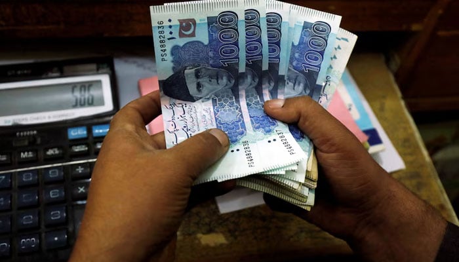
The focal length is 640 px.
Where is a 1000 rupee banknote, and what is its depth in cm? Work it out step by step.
Position in the image: (336, 66)
Endpoints: (322, 105), (349, 31)
Apparent size = √((349 - 322)² + (105 - 31)²) = 79 px
Physical size ≈ 6.3 cm
Depth = focal length · physical size / apparent size = 640 · 6.3 / 79 = 51.0 cm
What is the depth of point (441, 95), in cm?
65.7
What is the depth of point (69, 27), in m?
0.549
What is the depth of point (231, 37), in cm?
47.6
